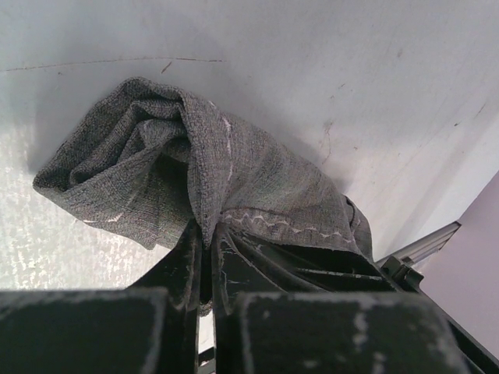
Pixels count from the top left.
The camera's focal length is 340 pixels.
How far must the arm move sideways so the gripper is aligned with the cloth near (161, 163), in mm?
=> Left by 21 millimetres
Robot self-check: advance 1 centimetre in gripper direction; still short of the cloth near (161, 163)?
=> Yep
